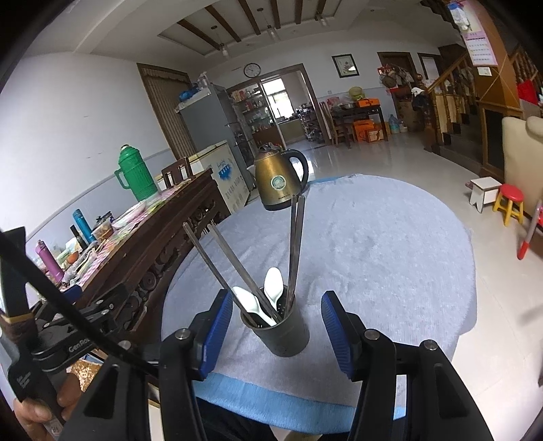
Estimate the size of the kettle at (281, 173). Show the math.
Real span ≈ 20.0 cm
Edges: (280, 151), (283, 208)
Span in pixels = √((283 - 280)² + (208 - 151)²) = 57 px
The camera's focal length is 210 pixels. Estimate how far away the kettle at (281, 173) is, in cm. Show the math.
Distance from the camera = focal length × real span / span in pixels = 210 × 20.0 / 57 = 73.7 cm
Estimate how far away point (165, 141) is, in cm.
209.8
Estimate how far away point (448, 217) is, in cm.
37.0
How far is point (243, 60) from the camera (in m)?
3.152
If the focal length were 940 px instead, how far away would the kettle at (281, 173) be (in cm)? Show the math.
Distance from the camera = focal length × real span / span in pixels = 940 × 20.0 / 57 = 329.8 cm
